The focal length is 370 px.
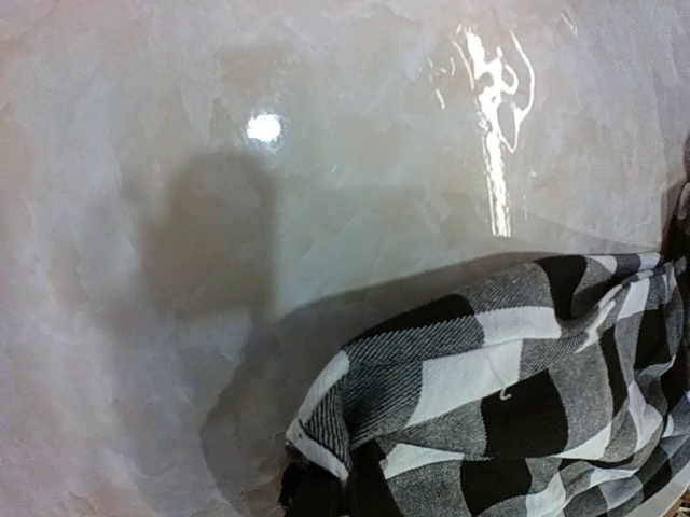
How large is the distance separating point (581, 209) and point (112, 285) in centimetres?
22.1

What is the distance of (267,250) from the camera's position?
13.0 centimetres

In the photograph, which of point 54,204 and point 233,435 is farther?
point 233,435

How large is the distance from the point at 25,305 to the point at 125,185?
6.8 cm

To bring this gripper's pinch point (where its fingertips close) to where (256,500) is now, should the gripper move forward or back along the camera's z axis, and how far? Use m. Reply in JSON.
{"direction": "back", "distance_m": 0.034}

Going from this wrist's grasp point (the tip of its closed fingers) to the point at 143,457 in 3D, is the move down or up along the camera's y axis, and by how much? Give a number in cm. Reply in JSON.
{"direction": "down", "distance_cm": 4.1}

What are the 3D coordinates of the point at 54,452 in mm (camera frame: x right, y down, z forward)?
(-139, 97, 121)

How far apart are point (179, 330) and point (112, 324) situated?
1.08 inches

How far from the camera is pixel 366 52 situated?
0.122 m

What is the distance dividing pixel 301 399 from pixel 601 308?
15.3cm

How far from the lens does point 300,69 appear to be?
0.118m

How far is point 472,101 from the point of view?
0.138 metres

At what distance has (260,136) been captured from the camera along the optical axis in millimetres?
120

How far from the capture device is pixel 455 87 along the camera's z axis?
13.4 centimetres

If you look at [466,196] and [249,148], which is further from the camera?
[466,196]

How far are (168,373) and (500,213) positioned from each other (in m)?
0.155

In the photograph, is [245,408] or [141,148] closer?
[141,148]

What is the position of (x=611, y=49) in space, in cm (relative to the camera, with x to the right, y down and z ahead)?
(15.9, -12.1, 15.3)

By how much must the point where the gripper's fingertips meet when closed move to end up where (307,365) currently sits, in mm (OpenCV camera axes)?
(-14, -7, 51)

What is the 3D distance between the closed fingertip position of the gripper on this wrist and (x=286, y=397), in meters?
0.058

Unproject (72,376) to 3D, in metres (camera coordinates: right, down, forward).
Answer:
(-0.112, 0.051, 0.118)

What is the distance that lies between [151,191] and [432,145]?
0.106 meters

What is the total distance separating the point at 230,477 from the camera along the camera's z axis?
147 millimetres

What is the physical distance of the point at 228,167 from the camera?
0.393 feet

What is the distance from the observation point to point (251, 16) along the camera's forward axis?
0.358 feet
